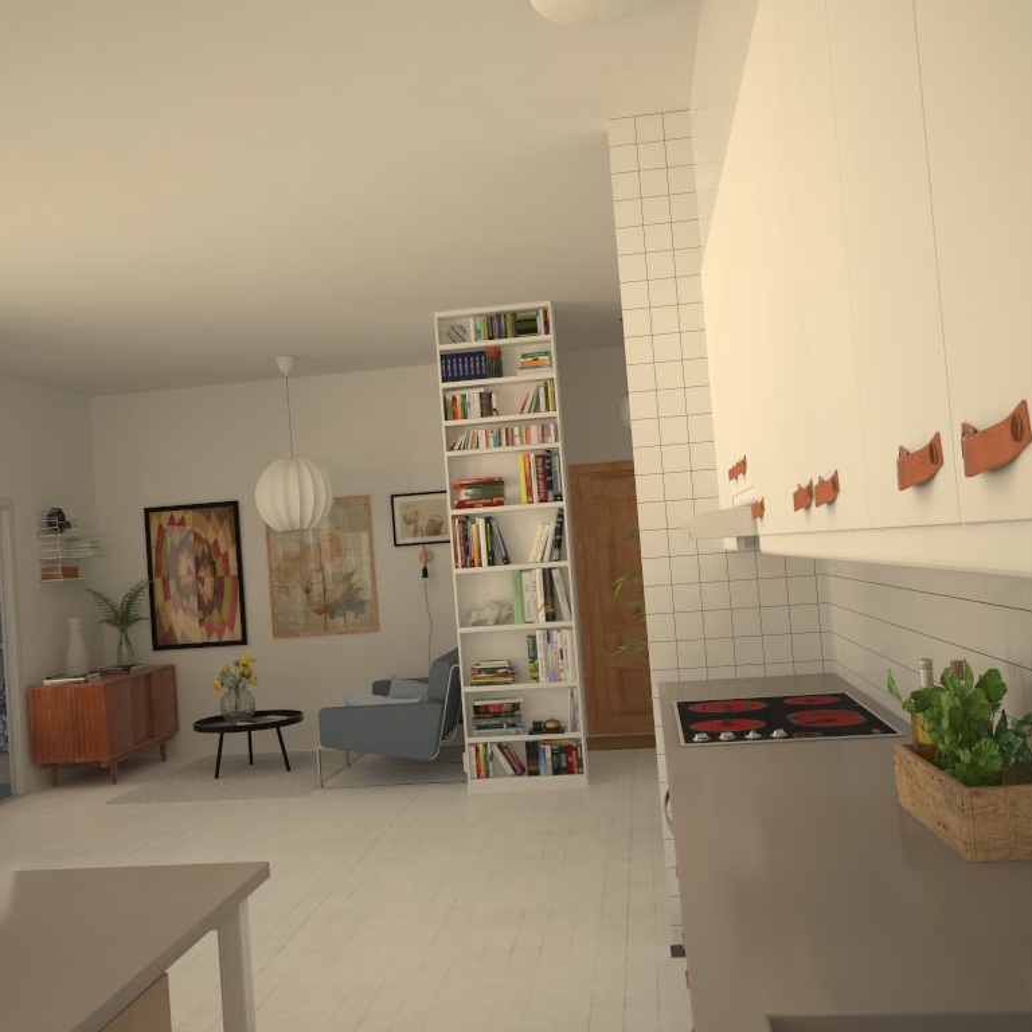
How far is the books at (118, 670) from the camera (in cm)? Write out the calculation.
Opposite edges: (90, 673), (147, 666)
Actual span ~ 42.6 cm
Span in pixels = sqrt((147 - 90)**2 + (673 - 666)**2) = 57 px
Focal length ~ 1190 px
Distance from the camera = focal length * actual span / span in pixels = 1190 * 42.6 / 57 = 889.4 cm
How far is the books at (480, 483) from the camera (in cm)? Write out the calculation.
Opposite edges: (452, 485), (503, 481)
Actual span ~ 31.6 cm
Span in pixels = sqrt((503 - 452)**2 + (485 - 481)**2) = 51 px
Distance from the camera = focal length * actual span / span in pixels = 1190 * 31.6 / 51 = 737.3 cm
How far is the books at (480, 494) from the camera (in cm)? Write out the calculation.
Opposite edges: (456, 495), (504, 491)
Actual span ~ 29.6 cm
Span in pixels = sqrt((504 - 456)**2 + (495 - 491)**2) = 48 px
Distance from the camera = focal length * actual span / span in pixels = 1190 * 29.6 / 48 = 733.8 cm
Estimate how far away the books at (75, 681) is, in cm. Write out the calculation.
Opposite edges: (43, 681), (99, 677)
Actual span ~ 39.4 cm
Span in pixels = sqrt((99 - 43)**2 + (681 - 677)**2) = 56 px
Distance from the camera = focal length * actual span / span in pixels = 1190 * 39.4 / 56 = 837.2 cm
